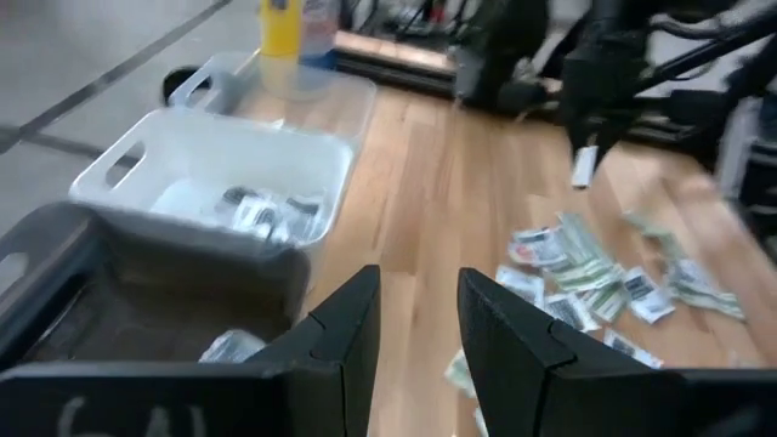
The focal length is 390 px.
(1) Should the arm shift up or down, in the image from its camera, to be aimed at the dark bin @ 73,304?
Solution: down
(2) sideways move needed to align with the dark bin @ 73,304? Use m.
Solution: left: 0.257 meters
(3) Distance from the jaw tips to the dark bin @ 73,304 along the approach axis? Use m.
Solution: roughly 0.164 meters
